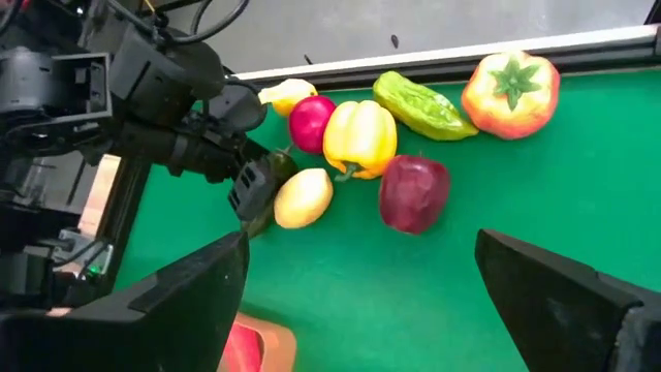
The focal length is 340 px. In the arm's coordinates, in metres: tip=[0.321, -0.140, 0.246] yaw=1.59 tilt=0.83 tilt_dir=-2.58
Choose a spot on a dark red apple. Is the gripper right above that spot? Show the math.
Dark red apple: at (415, 193)
Going straight down, the gripper lands at: (481, 280)
Error right in the picture ≈ -0.040 m
Error up in the picture ≈ 0.076 m
Picture right, in the arm's axes = (cos(yaw), sin(yaw)) = (cos(1.59), sin(1.59)) = (-0.019, 1.000)
Picture up, in the arm's axes = (-sin(yaw), cos(yaw)) = (-1.000, -0.019)
Move = error right * picture right + error up * picture up = -0.040 * (-0.019, 1.000) + 0.076 * (-1.000, -0.019) = (-0.075, -0.041) m
New position = tip + move = (0.321, -0.140) + (-0.075, -0.041) = (0.246, -0.181) m
Length of the move = sqrt((-0.075)^2 + (-0.041)^2) = 0.085 m
Lined up (within 0.02 m)? 0.085 >= 0.02, so no
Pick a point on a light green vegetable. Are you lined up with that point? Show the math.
Light green vegetable: at (423, 105)
Going straight down, the gripper lands at: (481, 280)
Error right in the picture ≈ -0.028 m
Error up in the picture ≈ 0.174 m
Picture right, in the arm's axes = (cos(yaw), sin(yaw)) = (cos(1.59), sin(1.59)) = (-0.019, 1.000)
Picture up, in the arm's axes = (-sin(yaw), cos(yaw)) = (-1.000, -0.019)
Move = error right * picture right + error up * picture up = -0.028 * (-0.019, 1.000) + 0.174 * (-1.000, -0.019) = (-0.173, -0.031) m
New position = tip + move = (0.321, -0.140) + (-0.173, -0.031) = (0.148, -0.171) m
Length of the move = sqrt((-0.173)^2 + (-0.031)^2) = 0.176 m
Lined up (within 0.02 m)? 0.176 >= 0.02, so no
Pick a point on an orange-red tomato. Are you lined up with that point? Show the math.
Orange-red tomato: at (512, 95)
Going straight down, the gripper lands at: (481, 280)
Error right in the picture ≈ 0.053 m
Error up in the picture ≈ 0.150 m
Picture right, in the arm's axes = (cos(yaw), sin(yaw)) = (cos(1.59), sin(1.59)) = (-0.019, 1.000)
Picture up, in the arm's axes = (-sin(yaw), cos(yaw)) = (-1.000, -0.019)
Move = error right * picture right + error up * picture up = 0.053 * (-0.019, 1.000) + 0.150 * (-1.000, -0.019) = (-0.151, 0.050) m
New position = tip + move = (0.321, -0.140) + (-0.151, 0.050) = (0.170, -0.090) m
Length of the move = sqrt((-0.151)^2 + 0.050^2) = 0.159 m
Lined up (within 0.02 m)? 0.159 >= 0.02, so no
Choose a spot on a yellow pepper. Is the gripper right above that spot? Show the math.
Yellow pepper: at (359, 136)
Going straight down, the gripper lands at: (481, 280)
Error right in the picture ≈ -0.089 m
Error up in the picture ≈ 0.141 m
Picture right, in the arm's axes = (cos(yaw), sin(yaw)) = (cos(1.59), sin(1.59)) = (-0.019, 1.000)
Picture up, in the arm's axes = (-sin(yaw), cos(yaw)) = (-1.000, -0.019)
Move = error right * picture right + error up * picture up = -0.089 * (-0.019, 1.000) + 0.141 * (-1.000, -0.019) = (-0.139, -0.092) m
New position = tip + move = (0.321, -0.140) + (-0.139, -0.092) = (0.182, -0.232) m
Length of the move = sqrt((-0.139)^2 + (-0.092)^2) = 0.167 m
Lined up (within 0.02 m)? 0.167 >= 0.02, so no
